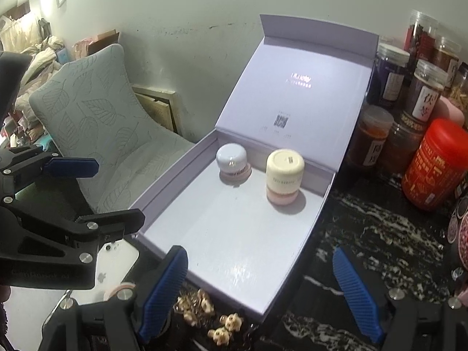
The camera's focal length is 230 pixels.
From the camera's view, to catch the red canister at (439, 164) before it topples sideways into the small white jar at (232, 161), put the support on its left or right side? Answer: Left
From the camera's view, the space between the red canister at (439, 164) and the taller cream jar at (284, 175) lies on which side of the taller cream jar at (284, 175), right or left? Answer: Right
